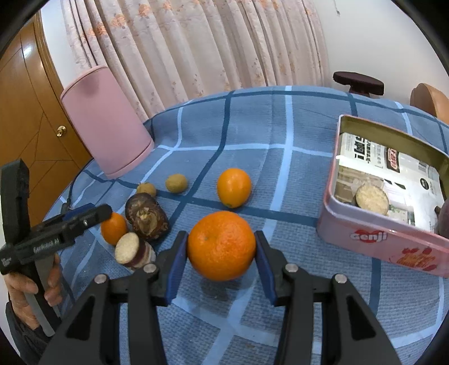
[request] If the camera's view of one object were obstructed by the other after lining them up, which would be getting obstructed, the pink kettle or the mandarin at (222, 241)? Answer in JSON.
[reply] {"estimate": "the pink kettle"}
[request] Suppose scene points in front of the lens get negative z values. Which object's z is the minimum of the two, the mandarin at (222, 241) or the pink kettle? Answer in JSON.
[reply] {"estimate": "the pink kettle"}
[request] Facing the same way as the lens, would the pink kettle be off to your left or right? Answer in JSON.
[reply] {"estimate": "left"}
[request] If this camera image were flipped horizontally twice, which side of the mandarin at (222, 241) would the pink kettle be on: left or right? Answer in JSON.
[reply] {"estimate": "left"}
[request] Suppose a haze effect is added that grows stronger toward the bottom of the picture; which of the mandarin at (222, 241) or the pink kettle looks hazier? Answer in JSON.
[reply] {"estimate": "the mandarin"}
